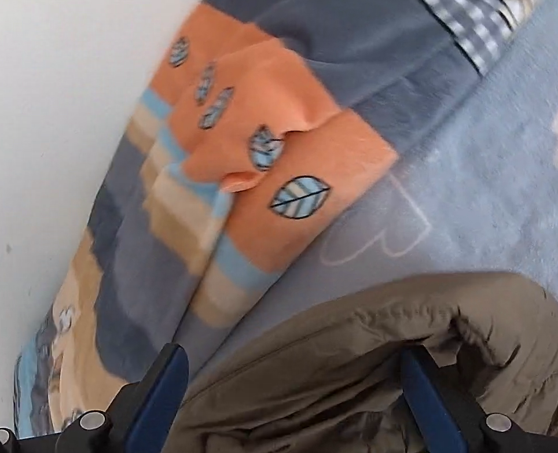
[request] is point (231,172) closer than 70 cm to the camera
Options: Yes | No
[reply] Yes
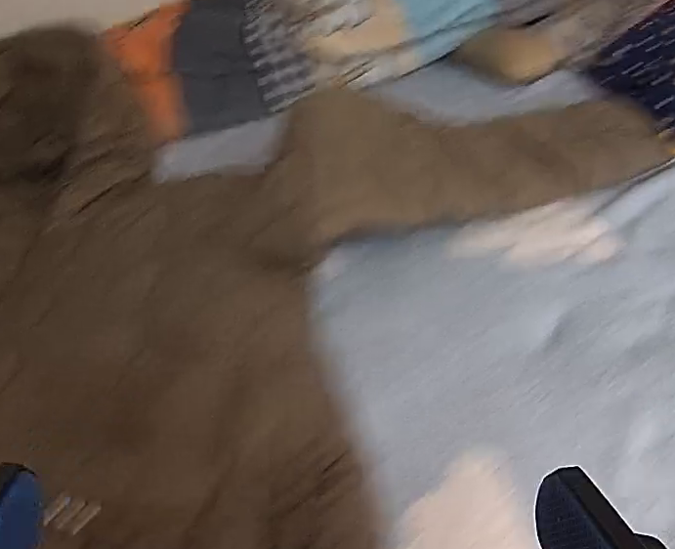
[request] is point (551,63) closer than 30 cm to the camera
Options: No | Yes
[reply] No
